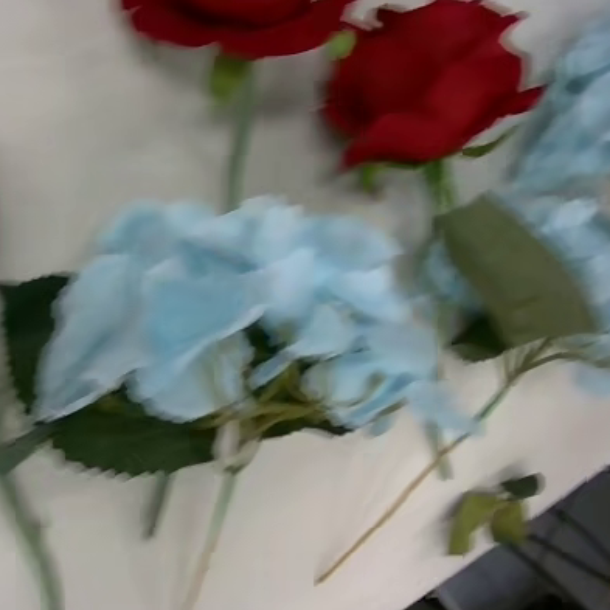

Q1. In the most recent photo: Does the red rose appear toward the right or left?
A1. right

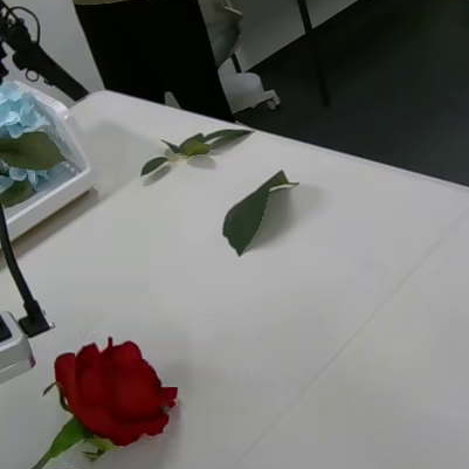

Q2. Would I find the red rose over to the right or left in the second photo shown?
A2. left

